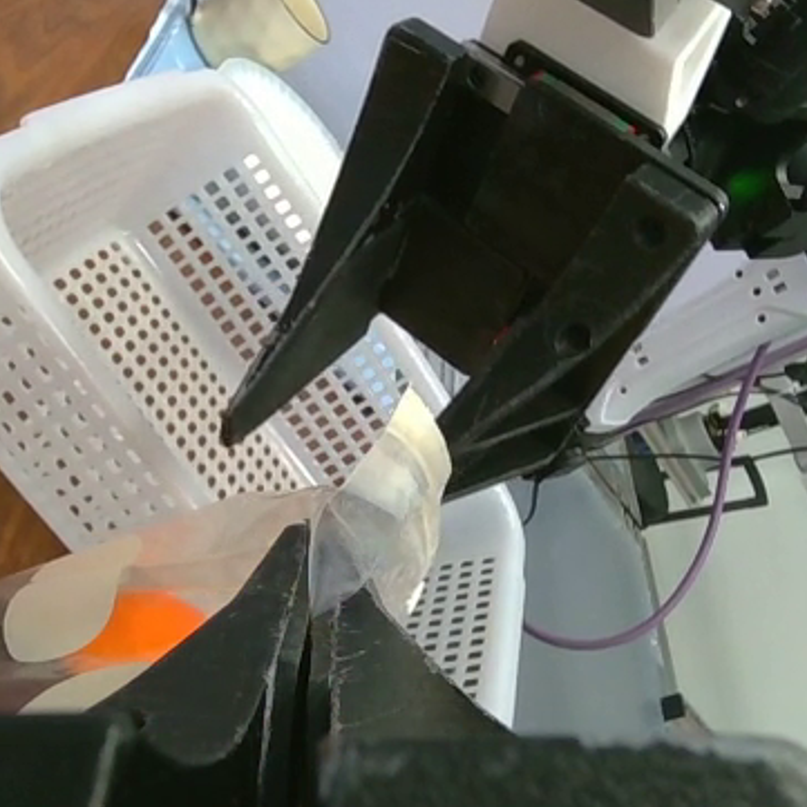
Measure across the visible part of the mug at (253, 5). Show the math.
True size ≈ 10.5 cm
Endpoints: (191, 5), (318, 5)
Apparent size = 318 - 191 = 127 px
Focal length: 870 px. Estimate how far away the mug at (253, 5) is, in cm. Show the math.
Distance = focal length * true size / apparent size = 870 * 10.5 / 127 = 71.9 cm
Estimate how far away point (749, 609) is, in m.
2.570
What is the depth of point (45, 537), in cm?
38.0
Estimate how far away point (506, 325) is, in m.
0.270
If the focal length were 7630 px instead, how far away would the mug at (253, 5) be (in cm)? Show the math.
Distance = focal length * true size / apparent size = 7630 * 10.5 / 127 = 630.8 cm
